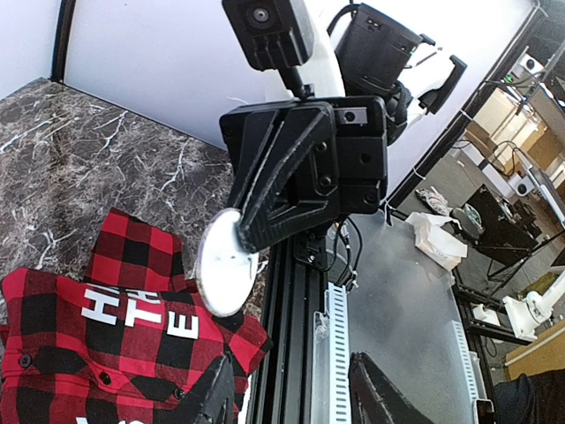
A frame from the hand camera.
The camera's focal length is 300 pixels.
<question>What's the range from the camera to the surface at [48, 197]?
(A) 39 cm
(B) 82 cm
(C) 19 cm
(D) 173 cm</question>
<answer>A</answer>
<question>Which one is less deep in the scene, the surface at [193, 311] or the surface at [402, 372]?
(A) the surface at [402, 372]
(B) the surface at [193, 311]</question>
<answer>B</answer>
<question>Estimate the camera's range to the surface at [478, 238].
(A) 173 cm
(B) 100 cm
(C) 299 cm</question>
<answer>C</answer>
